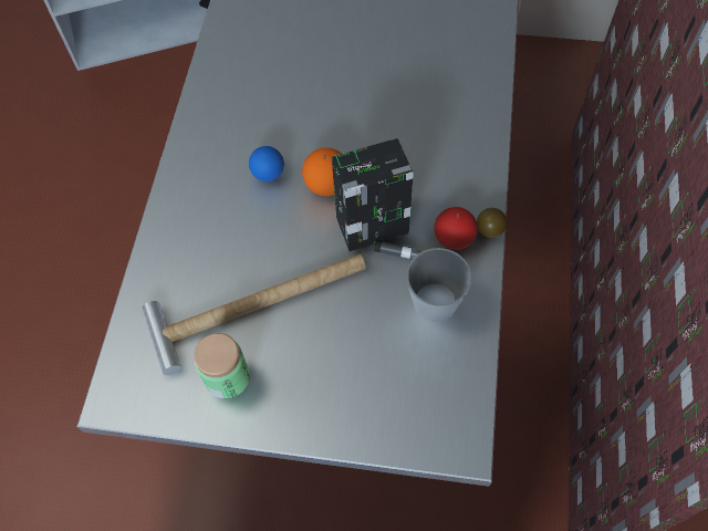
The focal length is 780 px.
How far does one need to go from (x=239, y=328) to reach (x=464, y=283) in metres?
0.334

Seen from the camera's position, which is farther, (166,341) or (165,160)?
(165,160)

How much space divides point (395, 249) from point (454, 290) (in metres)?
0.109

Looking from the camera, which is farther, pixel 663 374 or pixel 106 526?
pixel 106 526

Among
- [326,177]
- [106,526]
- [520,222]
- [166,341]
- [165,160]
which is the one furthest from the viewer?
[520,222]

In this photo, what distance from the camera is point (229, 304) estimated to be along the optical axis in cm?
114.4

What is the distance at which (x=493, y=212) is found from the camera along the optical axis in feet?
3.877

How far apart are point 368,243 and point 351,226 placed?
0.237 ft

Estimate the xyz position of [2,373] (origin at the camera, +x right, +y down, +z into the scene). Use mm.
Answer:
(-820, 252, 1828)

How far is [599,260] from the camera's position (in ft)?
5.319

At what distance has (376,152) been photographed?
109.4cm

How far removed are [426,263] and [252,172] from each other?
0.323 metres

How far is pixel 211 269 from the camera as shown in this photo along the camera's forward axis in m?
1.201

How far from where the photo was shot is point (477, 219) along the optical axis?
1198 millimetres

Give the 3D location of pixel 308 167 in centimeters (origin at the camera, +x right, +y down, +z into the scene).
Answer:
(-7.1, -15.2, 121.3)

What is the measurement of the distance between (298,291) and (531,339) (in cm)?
85.1

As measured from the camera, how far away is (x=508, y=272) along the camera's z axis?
6.300 ft

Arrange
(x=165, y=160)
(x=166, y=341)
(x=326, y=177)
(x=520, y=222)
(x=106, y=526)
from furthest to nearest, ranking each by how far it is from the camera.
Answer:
(x=520, y=222) → (x=106, y=526) → (x=165, y=160) → (x=326, y=177) → (x=166, y=341)

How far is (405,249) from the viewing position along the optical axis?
3.895ft

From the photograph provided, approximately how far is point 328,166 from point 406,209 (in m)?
0.144

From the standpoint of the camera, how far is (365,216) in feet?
3.723

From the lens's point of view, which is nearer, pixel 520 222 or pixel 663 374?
pixel 663 374

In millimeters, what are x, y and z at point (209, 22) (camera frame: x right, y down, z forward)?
(-267, -449, 1448)
